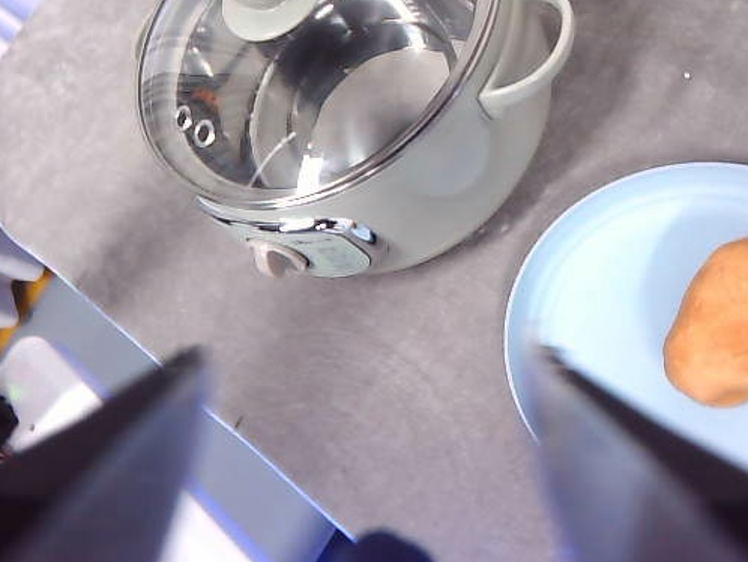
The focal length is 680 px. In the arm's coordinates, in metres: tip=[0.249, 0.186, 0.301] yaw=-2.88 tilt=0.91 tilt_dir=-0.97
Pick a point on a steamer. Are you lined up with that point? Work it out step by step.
Steamer: pixel (373, 157)
Spot straight below the gripper: (574, 500)
Error right in the picture ≈ -0.060 m
Error up in the picture ≈ 0.151 m
Picture right, in the arm's axes = (cos(yaw), sin(yaw)) = (cos(-2.88), sin(-2.88)) = (-0.966, -0.259)
Picture up, in the arm's axes = (-sin(yaw), cos(yaw)) = (0.259, -0.966)
Move = error right × picture right + error up × picture up = -0.060 × (-0.966, -0.259) + 0.151 × (0.259, -0.966) = (0.097, -0.130) m
Goal = tip + move = (0.249, 0.186) + (0.097, -0.130) = (0.346, 0.056) m
Length of the move = √(0.097² + (-0.130)²) = 0.162 m
Lined up (within 0.02 m)? 0.162 ≥ 0.02, so no
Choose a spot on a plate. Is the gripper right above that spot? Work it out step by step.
Plate: pixel (598, 305)
Spot straight below the gripper: (574, 500)
Error right in the picture ≈ 0.030 m
Error up in the picture ≈ 0.104 m
Picture right, in the arm's axes = (cos(yaw), sin(yaw)) = (cos(-2.88), sin(-2.88)) = (-0.966, -0.259)
Picture up, in the arm's axes = (-sin(yaw), cos(yaw)) = (0.259, -0.966)
Move = error right × picture right + error up × picture up = 0.030 × (-0.966, -0.259) + 0.104 × (0.259, -0.966) = (-0.002, -0.108) m
Goal = tip + move = (0.249, 0.186) + (-0.002, -0.108) = (0.247, 0.078) m
Length of the move = √((-0.002)² + (-0.108)²) = 0.108 m
Lined up (within 0.02 m)? 0.108 ≥ 0.02, so no
